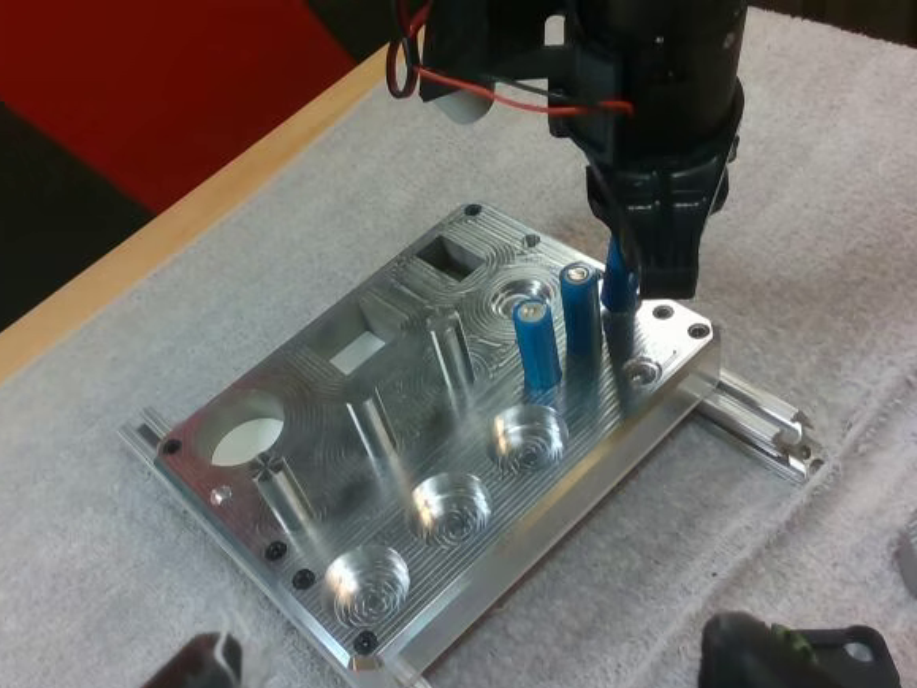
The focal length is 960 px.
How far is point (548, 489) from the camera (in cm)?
42.9
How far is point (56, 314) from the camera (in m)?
0.67
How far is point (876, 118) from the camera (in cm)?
61.5
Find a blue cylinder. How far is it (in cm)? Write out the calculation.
Location: (531, 316)
Opposite edges: (518, 347), (555, 341)
Apparent span = √((555 - 518)² + (347 - 341)²) = 37 px
Real span ≈ 1.7 cm
Depth = focal length · real span / apparent span = 960 · 1.7 / 37 = 44.1 cm
